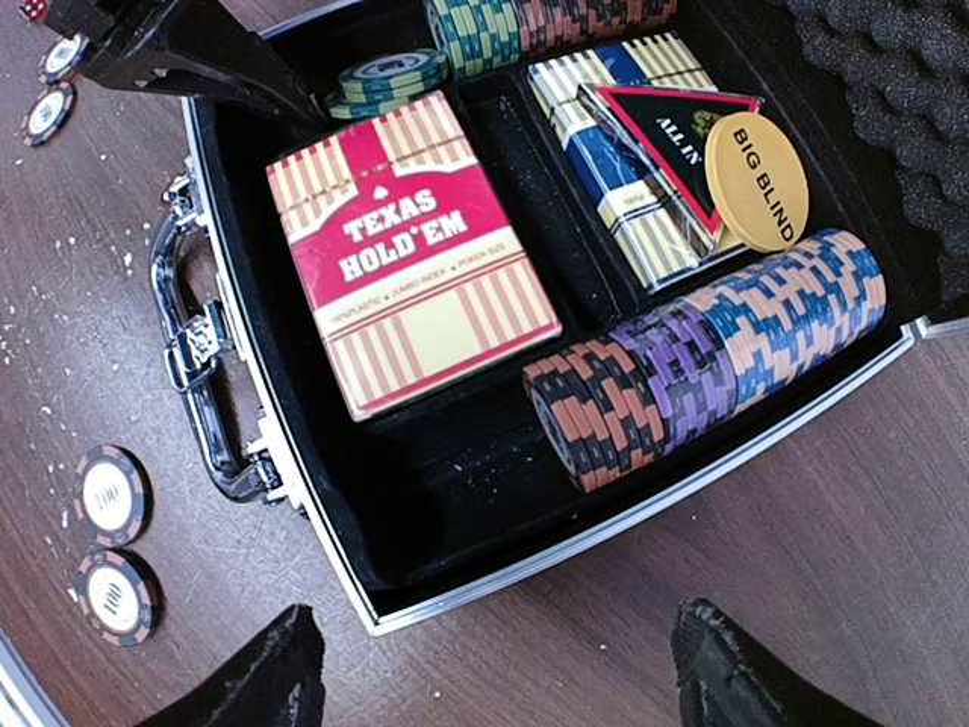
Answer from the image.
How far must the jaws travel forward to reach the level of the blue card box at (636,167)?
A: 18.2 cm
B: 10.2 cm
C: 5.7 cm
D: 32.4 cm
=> B
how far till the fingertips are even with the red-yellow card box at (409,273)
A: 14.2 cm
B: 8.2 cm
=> B
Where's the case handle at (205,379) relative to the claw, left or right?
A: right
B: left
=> B
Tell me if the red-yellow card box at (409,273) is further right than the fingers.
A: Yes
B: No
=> B
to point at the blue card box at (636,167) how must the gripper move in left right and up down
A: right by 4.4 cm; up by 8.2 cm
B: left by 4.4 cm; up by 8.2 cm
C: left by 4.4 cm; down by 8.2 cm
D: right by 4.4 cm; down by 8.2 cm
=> A
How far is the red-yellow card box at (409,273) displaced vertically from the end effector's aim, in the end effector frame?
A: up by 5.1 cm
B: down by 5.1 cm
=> A
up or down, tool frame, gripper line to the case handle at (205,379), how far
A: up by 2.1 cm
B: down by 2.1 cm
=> A
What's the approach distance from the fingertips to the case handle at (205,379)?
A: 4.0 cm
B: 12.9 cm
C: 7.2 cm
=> C
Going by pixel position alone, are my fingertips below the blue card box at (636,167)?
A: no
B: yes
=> B
